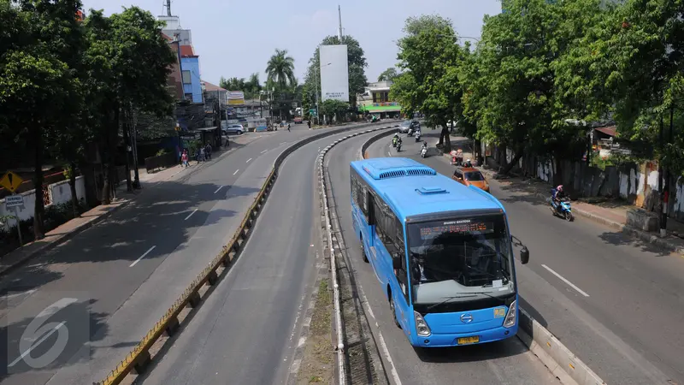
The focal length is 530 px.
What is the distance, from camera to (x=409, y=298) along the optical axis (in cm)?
946

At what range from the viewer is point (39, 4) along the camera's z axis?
2344 centimetres

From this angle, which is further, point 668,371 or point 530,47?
point 530,47

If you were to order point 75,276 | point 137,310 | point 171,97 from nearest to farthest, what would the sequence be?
point 137,310
point 75,276
point 171,97

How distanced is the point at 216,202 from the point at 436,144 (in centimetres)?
3233

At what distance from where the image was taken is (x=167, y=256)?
19.9 metres

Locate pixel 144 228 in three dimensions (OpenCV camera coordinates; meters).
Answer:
(-9.39, 1.73, 25.09)

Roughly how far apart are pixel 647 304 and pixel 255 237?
14.7 metres

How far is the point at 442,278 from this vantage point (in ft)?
31.0

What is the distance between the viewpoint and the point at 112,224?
26812 mm

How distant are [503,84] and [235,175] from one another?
23.1m

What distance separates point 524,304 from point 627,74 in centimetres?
800

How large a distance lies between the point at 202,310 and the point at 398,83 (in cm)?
3669

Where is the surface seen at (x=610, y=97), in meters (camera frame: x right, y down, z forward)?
(8.96, -3.15, 17.56)

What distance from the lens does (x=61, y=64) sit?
67.9 feet

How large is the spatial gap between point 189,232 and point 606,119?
63.7ft

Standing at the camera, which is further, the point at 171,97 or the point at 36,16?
the point at 171,97

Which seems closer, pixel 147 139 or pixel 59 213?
pixel 59 213

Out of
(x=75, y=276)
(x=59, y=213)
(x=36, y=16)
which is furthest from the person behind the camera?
(x=59, y=213)

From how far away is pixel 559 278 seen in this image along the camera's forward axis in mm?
14523

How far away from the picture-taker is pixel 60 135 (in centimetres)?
2483

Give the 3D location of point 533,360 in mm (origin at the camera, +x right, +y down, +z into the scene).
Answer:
(3453, 3022, 9477)

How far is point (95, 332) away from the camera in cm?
1284
